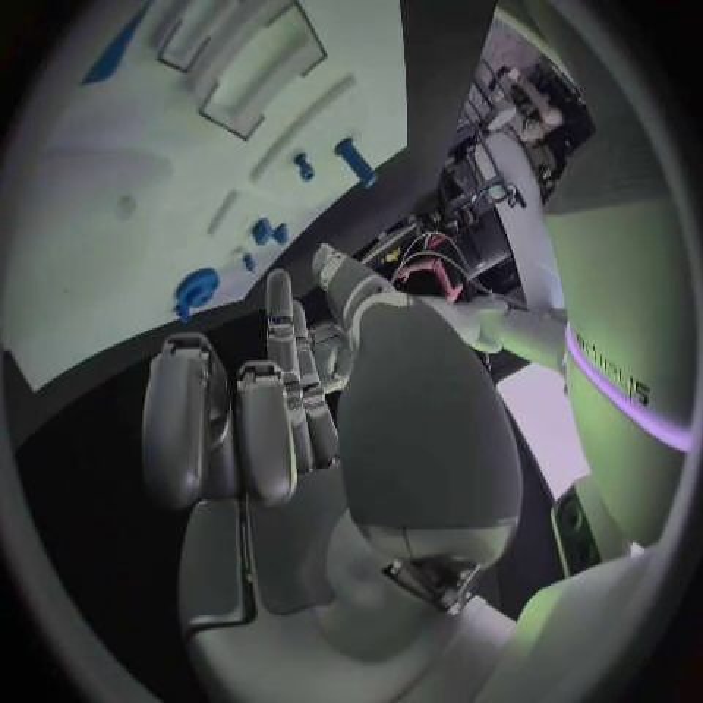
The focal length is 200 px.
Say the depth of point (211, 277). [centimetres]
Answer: 21 cm
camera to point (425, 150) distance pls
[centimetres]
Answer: 26 cm
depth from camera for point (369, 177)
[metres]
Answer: 0.17 m
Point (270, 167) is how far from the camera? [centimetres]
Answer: 14 cm
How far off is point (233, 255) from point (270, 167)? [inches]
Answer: 5 in
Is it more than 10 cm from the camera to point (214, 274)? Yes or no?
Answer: Yes
